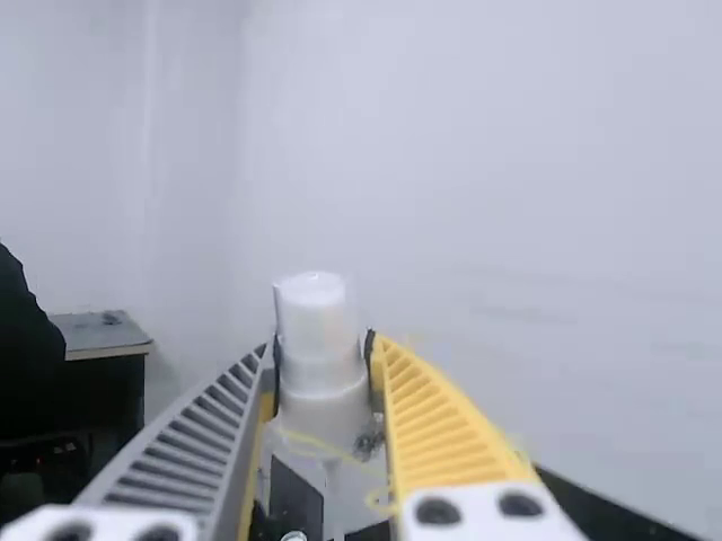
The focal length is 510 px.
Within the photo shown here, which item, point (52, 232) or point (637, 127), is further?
point (52, 232)

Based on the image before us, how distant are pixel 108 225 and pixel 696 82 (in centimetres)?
109.1

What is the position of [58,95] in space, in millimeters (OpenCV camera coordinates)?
(-585, -340, 1042)

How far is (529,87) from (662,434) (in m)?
0.334

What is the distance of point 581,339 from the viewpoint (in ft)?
1.542

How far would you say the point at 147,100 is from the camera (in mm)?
1150

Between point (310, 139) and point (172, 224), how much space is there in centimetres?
46.8

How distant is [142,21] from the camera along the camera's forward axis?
3.527 feet

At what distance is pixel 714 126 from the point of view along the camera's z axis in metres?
0.386

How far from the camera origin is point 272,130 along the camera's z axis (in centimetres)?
86.0

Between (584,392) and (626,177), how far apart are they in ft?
0.636

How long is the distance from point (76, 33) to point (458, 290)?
0.947 m

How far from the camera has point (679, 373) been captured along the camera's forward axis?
1.331ft

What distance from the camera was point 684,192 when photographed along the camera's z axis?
0.402m

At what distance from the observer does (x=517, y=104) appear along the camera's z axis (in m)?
0.518

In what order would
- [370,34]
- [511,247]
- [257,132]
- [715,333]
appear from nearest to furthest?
[715,333] < [511,247] < [370,34] < [257,132]

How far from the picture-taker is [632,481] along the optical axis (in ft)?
1.418

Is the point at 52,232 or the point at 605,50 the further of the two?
the point at 52,232

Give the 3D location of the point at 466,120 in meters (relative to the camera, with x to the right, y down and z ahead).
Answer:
(0.132, -0.159, 0.570)

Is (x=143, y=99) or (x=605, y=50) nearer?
(x=605, y=50)

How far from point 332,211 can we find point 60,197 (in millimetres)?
676

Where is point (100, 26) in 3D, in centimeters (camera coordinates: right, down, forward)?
(-50.1, -48.2, 104.8)

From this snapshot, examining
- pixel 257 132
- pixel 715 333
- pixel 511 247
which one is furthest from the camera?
pixel 257 132
